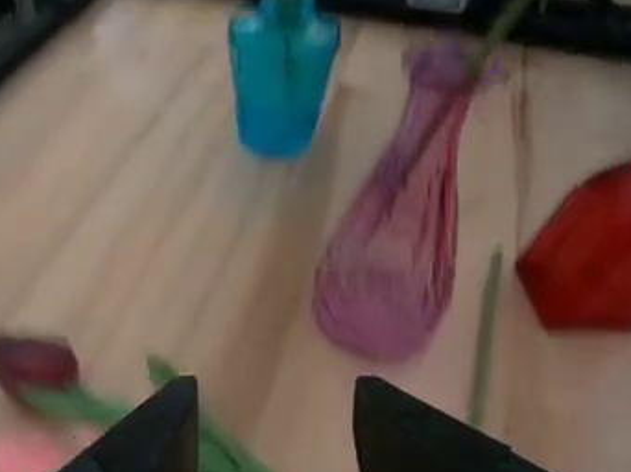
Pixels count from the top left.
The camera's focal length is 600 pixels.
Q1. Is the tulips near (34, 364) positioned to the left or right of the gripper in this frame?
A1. Left

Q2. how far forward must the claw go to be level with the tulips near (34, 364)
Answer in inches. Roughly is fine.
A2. Approx. 6 inches

